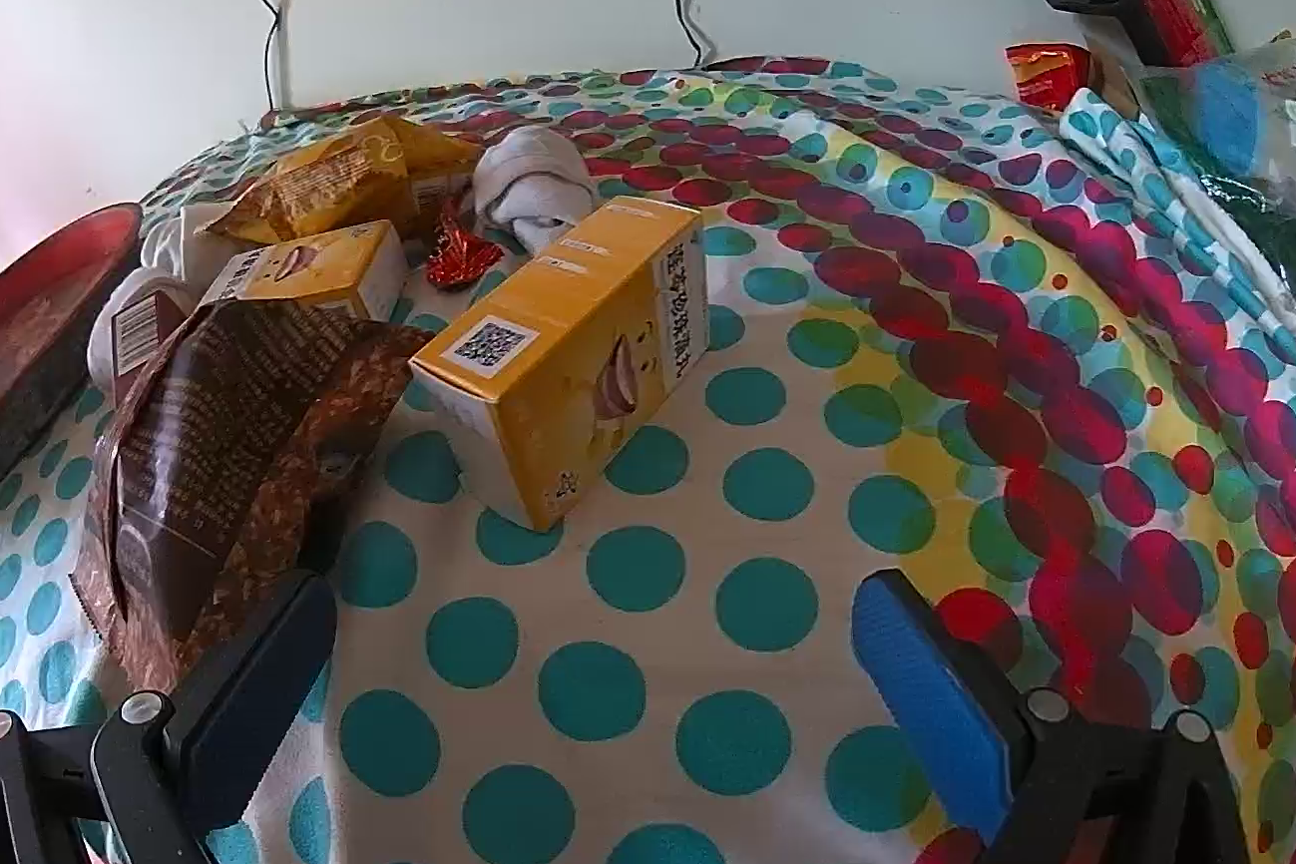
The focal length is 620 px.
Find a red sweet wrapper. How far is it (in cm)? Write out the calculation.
Position in the image: (460, 257)
Endpoints: (428, 276), (471, 233)
Apparent span = √((471 - 428)² + (276 - 233)²) = 61 px
Physical span ≈ 2.4 cm
Distance = focal length · physical span / apparent span = 620 · 2.4 / 61 = 24.4 cm
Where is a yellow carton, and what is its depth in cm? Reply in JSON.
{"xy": [549, 374], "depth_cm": 13.4}
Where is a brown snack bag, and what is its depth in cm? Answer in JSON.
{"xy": [249, 428], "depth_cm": 13.1}
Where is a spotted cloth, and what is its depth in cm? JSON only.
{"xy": [976, 370], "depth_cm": 17.2}
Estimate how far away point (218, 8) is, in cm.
42.7
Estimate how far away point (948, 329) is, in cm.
18.7
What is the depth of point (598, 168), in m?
0.308
